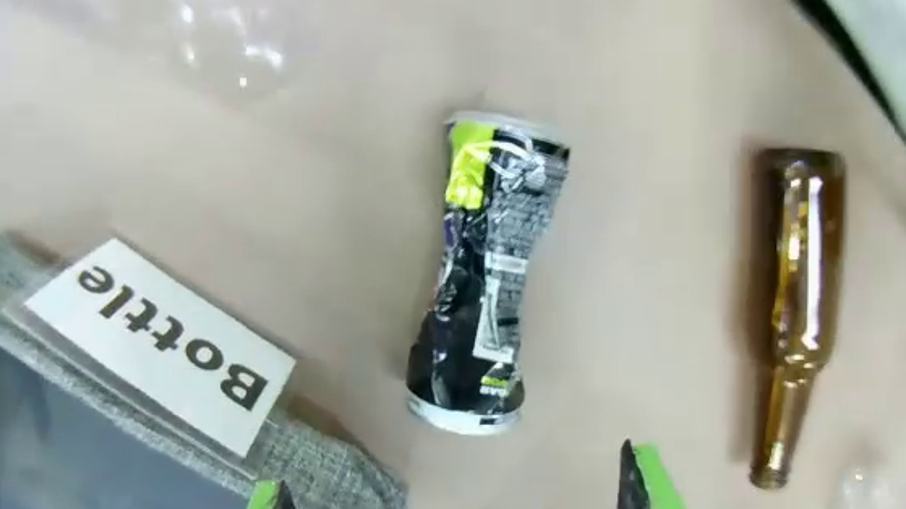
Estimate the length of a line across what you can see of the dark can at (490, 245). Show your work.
Real size ≈ 13.0 cm
Endpoints: (460, 433), (511, 118)
Size in the image = sqrt((511 - 460)^2 + (433 - 118)^2) = 319 px
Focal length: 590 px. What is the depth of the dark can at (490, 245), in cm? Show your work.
Distance = focal length * real size / size in the image = 590 * 13.0 / 319 = 24.0 cm
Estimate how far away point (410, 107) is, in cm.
26.2
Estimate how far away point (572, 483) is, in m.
0.319
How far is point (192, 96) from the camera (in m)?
0.249
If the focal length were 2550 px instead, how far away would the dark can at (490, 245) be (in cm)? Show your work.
Distance = focal length * real size / size in the image = 2550 * 13.0 / 319 = 103.9 cm
